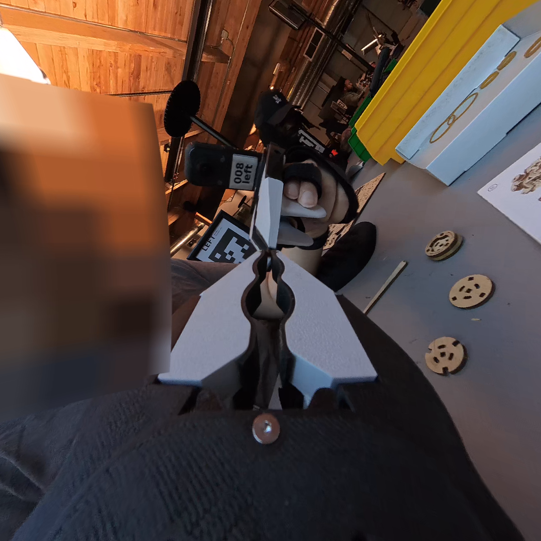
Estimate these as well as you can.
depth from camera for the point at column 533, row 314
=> ~11.7cm
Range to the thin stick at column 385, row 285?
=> ~23.9cm
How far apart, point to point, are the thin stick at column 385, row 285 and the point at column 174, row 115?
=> ~199.4cm
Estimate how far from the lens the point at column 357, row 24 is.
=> ~491.1cm
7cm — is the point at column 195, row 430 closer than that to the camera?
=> Yes
